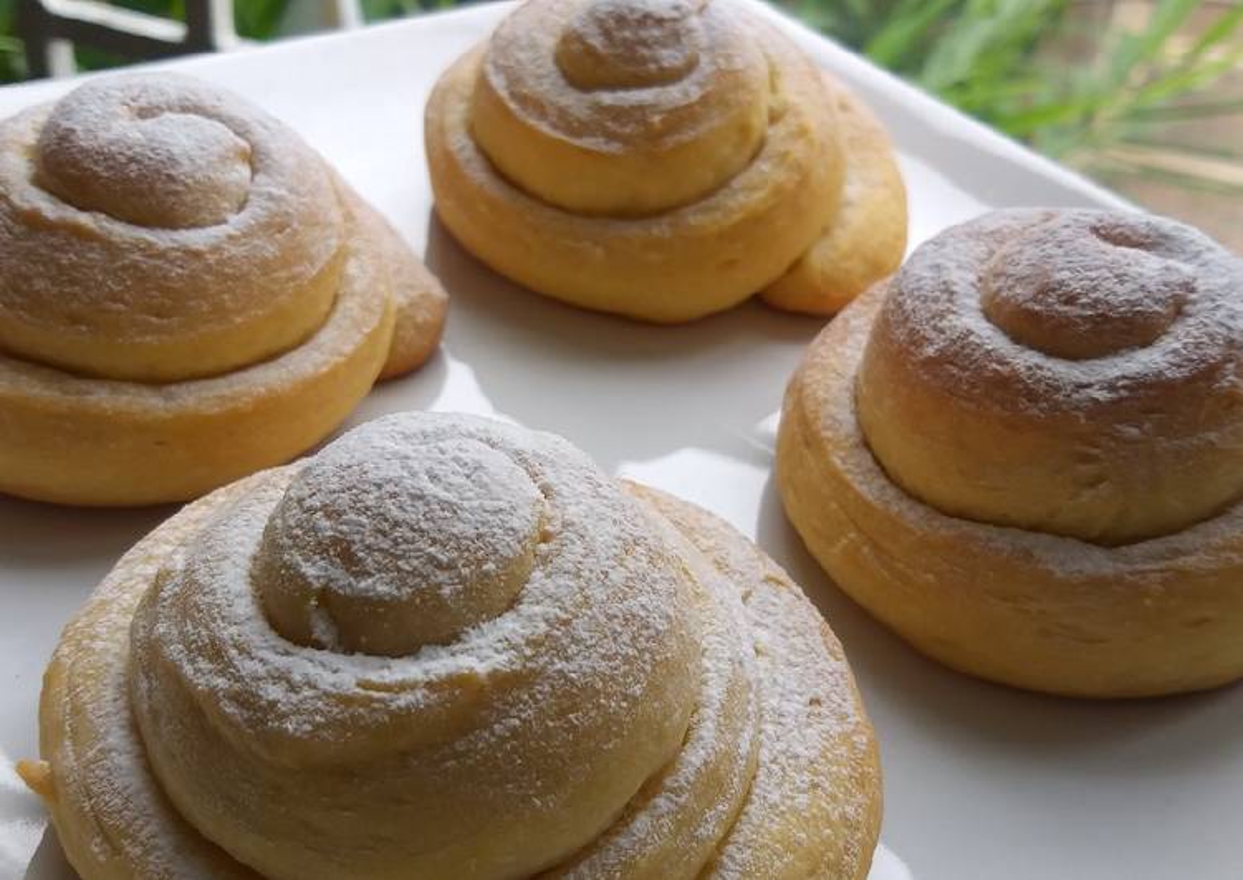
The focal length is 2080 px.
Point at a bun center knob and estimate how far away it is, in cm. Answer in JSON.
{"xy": [398, 543], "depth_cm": 24.6}
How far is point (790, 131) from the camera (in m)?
0.35
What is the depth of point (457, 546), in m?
0.25
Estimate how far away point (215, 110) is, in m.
0.32
